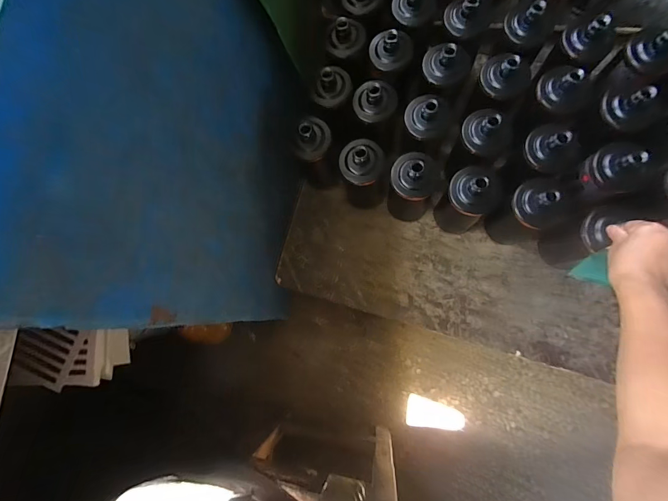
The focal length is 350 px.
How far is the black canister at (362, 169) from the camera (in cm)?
66.8
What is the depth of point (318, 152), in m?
0.655
